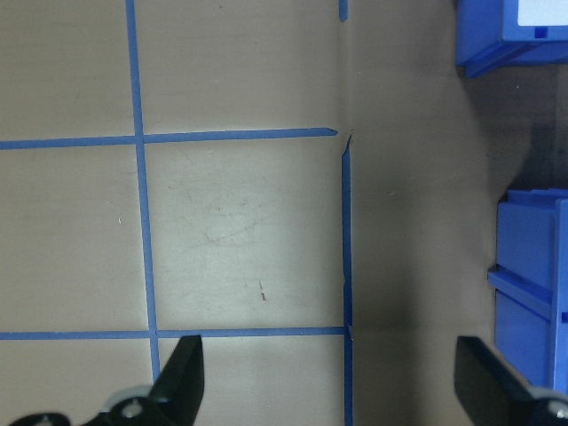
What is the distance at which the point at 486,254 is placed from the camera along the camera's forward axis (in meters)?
0.482

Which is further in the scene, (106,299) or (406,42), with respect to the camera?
(106,299)

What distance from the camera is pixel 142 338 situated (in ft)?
1.678

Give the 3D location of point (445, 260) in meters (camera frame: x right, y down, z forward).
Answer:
(0.186, 0.056, 0.485)

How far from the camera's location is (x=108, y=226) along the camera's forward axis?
0.496 meters

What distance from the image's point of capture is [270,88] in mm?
470

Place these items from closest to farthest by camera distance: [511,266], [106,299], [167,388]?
1. [167,388]
2. [511,266]
3. [106,299]

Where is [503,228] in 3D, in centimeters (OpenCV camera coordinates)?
(24.4, 1.7, 46.3)

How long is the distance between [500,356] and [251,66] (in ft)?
1.470

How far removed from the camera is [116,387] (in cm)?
52.1

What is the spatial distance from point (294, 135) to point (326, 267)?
6.33 inches

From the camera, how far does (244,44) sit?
0.466 meters

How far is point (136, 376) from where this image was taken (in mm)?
518

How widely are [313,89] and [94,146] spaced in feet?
0.874

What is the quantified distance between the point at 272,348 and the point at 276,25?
0.381 m

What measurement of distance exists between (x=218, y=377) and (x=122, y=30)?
0.430m

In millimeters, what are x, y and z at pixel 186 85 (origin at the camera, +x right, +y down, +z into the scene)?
(-116, -147, 473)

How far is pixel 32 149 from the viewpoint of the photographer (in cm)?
48.9

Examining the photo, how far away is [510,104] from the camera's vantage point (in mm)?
461

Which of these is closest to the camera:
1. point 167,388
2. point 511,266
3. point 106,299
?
point 167,388

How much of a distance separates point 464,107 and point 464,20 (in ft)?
0.297

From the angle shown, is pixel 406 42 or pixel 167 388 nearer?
pixel 167 388
